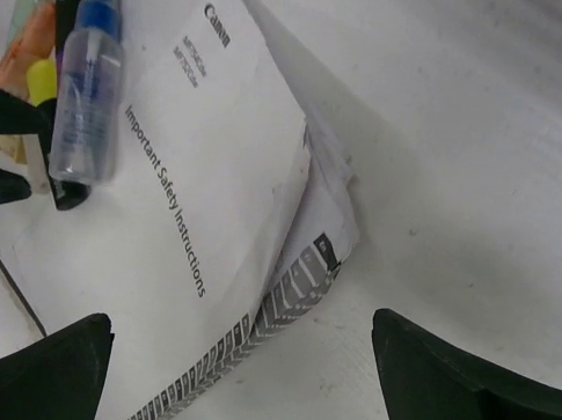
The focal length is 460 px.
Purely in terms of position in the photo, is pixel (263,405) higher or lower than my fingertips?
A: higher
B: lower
B
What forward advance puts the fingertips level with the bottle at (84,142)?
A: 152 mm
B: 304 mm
A
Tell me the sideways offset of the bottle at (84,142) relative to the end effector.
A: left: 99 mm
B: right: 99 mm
A
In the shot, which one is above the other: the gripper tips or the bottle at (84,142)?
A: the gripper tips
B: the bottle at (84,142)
B
